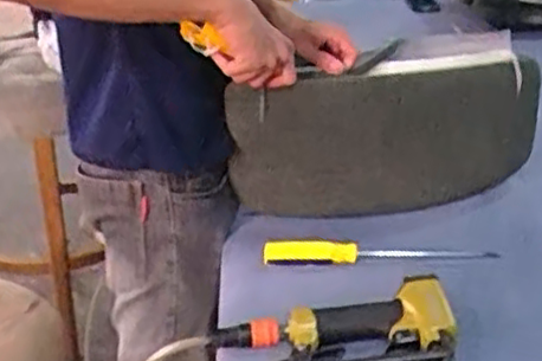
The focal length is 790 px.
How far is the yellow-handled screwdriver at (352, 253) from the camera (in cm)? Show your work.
Edges: (262, 253), (498, 253)
Actual span across the view ≈ 30.0 cm
Apparent span = 498 - 262 = 236 px
Distance from the camera = focal length · actual span / apparent span = 790 · 30.0 / 236 = 100.4 cm
